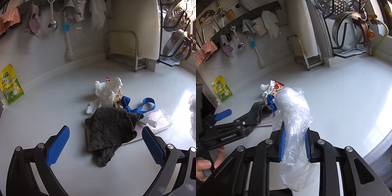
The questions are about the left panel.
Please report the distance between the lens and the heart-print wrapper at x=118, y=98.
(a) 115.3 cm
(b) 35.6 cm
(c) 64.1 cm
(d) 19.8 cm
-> d
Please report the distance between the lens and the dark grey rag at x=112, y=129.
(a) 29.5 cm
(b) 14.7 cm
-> b
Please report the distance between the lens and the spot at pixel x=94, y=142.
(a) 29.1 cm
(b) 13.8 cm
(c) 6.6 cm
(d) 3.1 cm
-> b
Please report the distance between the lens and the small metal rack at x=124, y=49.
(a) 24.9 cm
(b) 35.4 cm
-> b
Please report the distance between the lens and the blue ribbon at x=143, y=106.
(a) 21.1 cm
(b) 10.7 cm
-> a
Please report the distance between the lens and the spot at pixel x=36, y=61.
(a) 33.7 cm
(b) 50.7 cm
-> a
